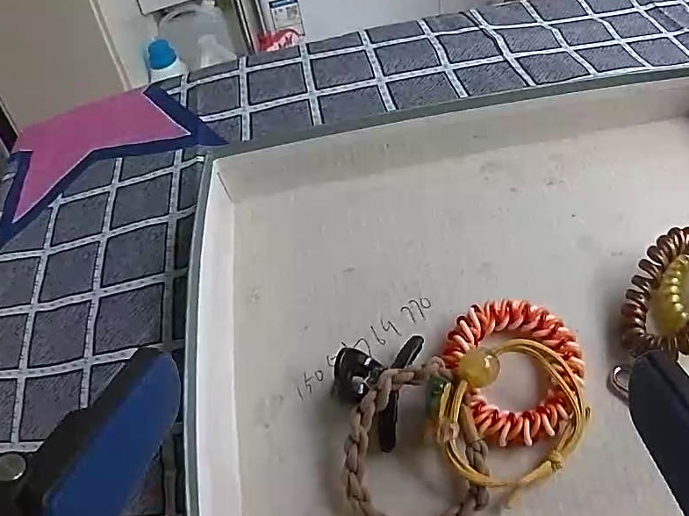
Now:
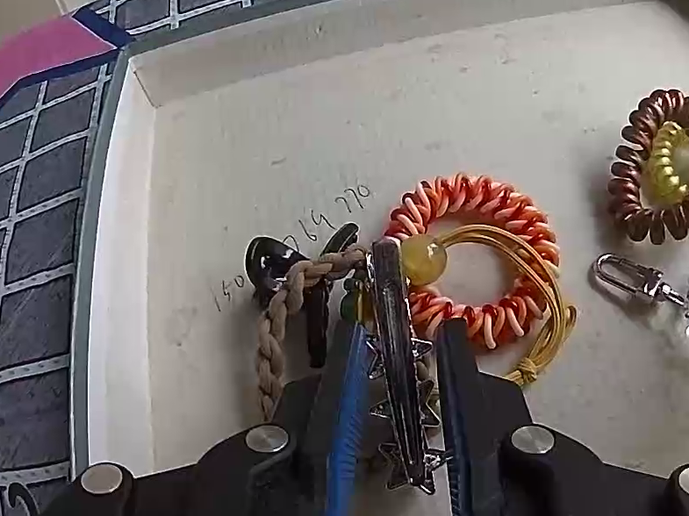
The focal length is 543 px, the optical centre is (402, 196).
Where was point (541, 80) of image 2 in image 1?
[578, 202]
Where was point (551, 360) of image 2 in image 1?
[572, 452]
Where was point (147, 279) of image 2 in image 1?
[235, 366]
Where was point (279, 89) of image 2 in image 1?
[349, 198]
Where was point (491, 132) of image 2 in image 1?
[534, 252]
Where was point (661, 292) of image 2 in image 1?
hidden
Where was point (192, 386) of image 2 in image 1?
[277, 460]
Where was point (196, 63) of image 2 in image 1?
[274, 169]
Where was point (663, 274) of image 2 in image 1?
hidden
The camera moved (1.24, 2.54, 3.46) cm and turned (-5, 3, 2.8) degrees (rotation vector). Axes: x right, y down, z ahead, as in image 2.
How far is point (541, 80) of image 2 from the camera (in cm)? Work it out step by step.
In image 1: (578, 202)
Lens distortion: too large to triangulate
Depth by eye ≈ 21.5 cm
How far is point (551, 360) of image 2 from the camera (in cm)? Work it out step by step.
In image 1: (572, 452)
Lens distortion: too large to triangulate
Depth by eye ≈ 14.2 cm
